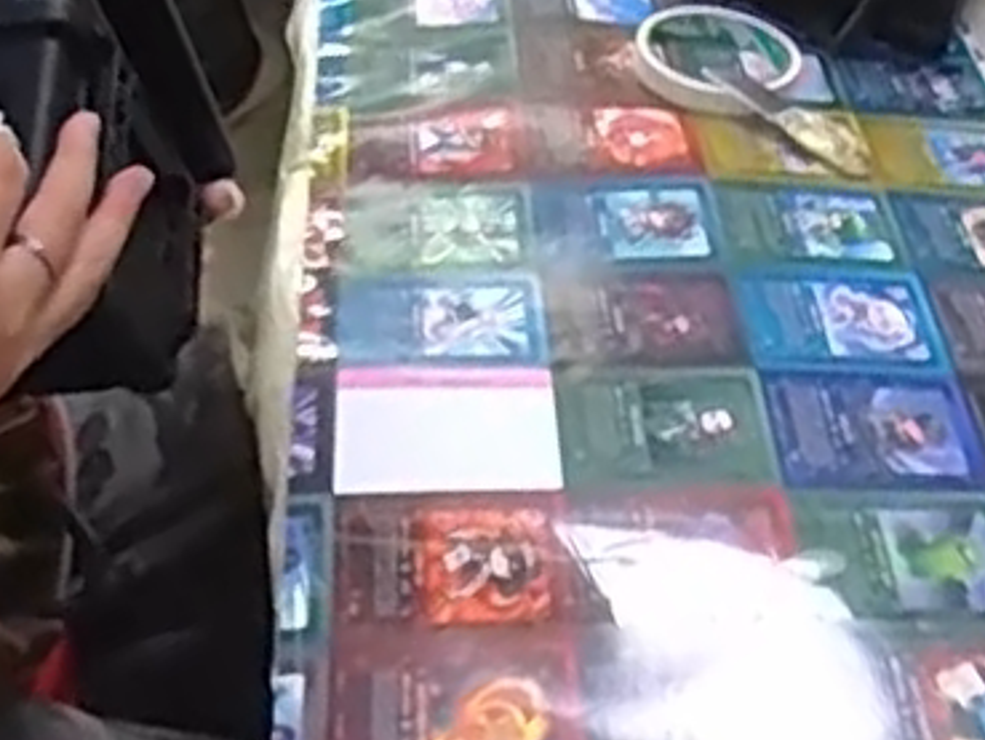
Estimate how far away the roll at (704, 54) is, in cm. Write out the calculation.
Edges: (632, 47), (803, 68)
True span ≈ 9.5 cm
Span in pixels = sqrt((803 - 632)^2 + (68 - 47)^2) = 172 px
Focal length ≈ 1580 px
Distance from the camera = focal length * true span / span in pixels = 1580 * 9.5 / 172 = 87.3 cm
